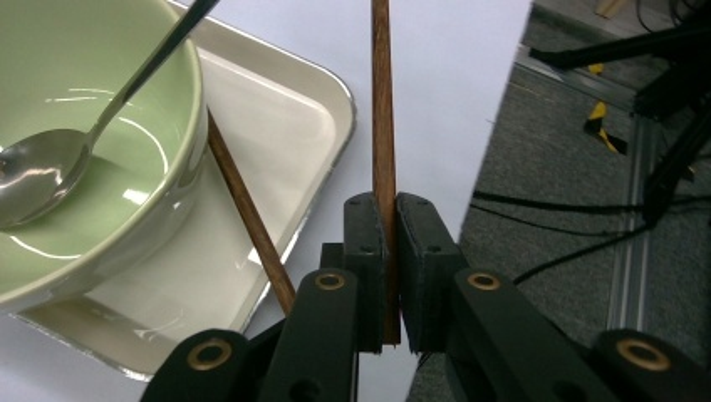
Between the small white tray at column 285, row 109 and the metal spoon at column 51, row 166, which is at greater depth? In this photo, of the small white tray at column 285, row 109 and the metal spoon at column 51, row 166, the more distant one is the small white tray.
The spot at pixel column 94, row 163 and the spot at pixel column 47, row 317: which of them is farther from the lens? Depth comparison of the spot at pixel column 94, row 163 and the spot at pixel column 47, row 317: the farther is the spot at pixel column 94, row 163.
How far does the camera sit from the spot at pixel column 421, row 382 in centimeters? Roughly is fine. In camera coordinates, the spot at pixel column 421, row 382 has a depth of 74 cm.
Is the spot at pixel column 705, row 176 set back farther from the camera than the spot at pixel column 249, row 89? (Y/N) Y.
